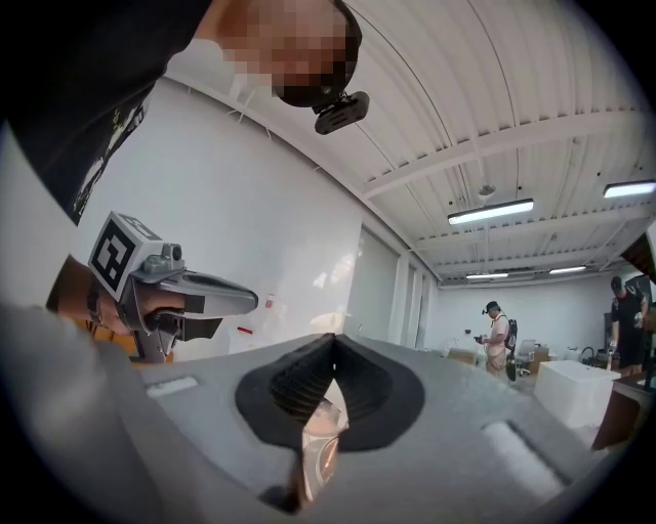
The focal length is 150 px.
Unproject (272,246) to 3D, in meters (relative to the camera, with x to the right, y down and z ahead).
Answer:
(-0.559, -0.101, 1.418)

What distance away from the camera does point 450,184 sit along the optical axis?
1692 mm

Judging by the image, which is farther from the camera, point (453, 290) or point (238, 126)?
point (453, 290)

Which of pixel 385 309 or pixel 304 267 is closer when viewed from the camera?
pixel 304 267

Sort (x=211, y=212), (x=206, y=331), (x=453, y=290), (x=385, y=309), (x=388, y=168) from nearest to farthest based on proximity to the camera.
(x=206, y=331)
(x=211, y=212)
(x=388, y=168)
(x=385, y=309)
(x=453, y=290)

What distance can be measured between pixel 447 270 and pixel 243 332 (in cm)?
513.0

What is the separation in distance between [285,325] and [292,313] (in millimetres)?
142

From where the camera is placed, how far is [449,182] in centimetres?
167.0

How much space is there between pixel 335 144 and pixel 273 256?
1518 mm

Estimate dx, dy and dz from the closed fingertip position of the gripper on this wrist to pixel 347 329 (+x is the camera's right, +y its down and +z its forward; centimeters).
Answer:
(27.2, 103.9, 206.7)

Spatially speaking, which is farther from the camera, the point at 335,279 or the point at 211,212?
the point at 335,279

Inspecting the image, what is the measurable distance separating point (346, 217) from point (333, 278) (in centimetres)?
90.4

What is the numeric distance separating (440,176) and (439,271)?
344.8cm

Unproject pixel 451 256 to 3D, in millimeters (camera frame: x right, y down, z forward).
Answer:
(3284, -5, 3539)

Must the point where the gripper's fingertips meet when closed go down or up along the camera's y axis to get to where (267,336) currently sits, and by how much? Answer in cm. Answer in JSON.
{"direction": "down", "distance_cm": 69.0}

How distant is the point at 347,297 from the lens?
2.009 metres

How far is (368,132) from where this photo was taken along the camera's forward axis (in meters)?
1.400

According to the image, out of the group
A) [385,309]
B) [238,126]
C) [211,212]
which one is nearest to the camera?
[211,212]

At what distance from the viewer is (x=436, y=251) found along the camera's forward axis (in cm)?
348.9

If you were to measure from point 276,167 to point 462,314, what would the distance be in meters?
6.210

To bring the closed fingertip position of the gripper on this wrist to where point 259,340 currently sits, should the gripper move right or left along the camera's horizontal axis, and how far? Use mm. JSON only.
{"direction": "left", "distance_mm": 506}

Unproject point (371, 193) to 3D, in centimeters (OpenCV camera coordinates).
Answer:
(58.8, -89.7, 206.4)

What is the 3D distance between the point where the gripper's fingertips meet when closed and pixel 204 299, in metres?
0.124

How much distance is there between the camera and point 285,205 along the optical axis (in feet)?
5.079

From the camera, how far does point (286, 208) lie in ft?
5.097

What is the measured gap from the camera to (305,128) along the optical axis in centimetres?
147.6

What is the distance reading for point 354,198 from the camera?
7.635 feet
